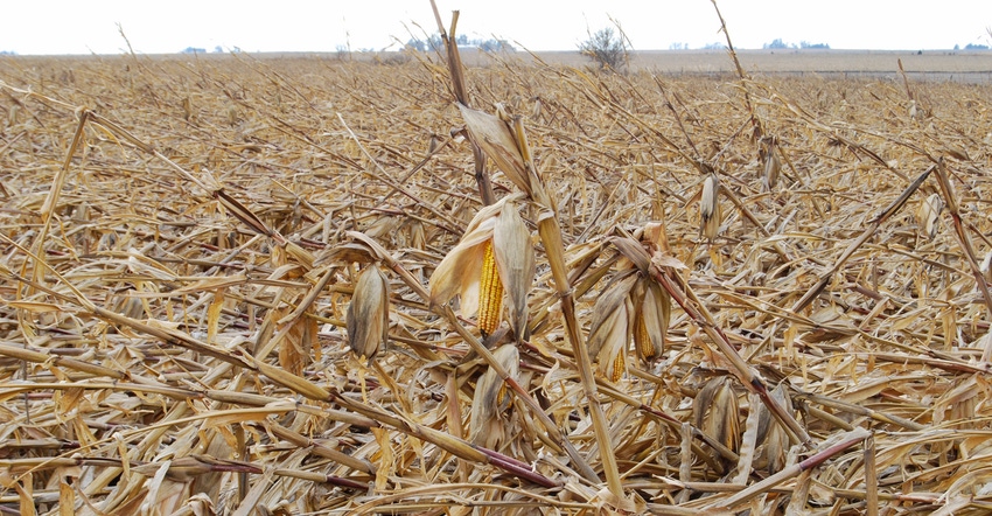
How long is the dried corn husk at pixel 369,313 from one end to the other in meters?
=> 0.18 m
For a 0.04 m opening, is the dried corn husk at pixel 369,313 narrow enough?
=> no
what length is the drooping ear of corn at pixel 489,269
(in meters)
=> 0.24 m
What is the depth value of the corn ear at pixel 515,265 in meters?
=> 1.50 m
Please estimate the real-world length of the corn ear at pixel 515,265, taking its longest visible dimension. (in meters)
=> 0.23 m
